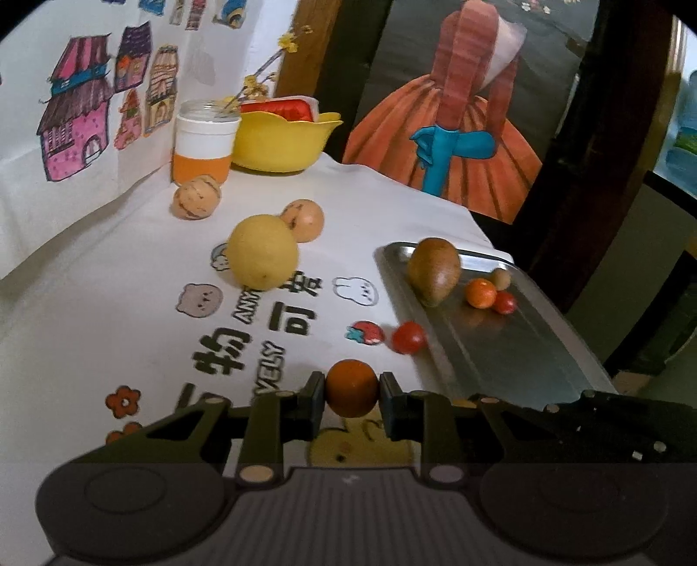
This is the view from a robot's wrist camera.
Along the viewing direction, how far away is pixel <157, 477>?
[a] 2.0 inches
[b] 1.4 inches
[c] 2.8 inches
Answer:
[a]
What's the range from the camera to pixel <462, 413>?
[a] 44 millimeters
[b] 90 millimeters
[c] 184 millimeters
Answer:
[b]
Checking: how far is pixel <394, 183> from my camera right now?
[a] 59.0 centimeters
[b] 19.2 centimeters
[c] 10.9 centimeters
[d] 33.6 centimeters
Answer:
[a]
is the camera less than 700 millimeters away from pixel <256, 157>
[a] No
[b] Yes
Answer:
[b]
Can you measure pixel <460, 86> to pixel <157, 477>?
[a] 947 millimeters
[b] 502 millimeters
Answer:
[a]
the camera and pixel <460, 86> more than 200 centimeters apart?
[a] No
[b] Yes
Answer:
[a]
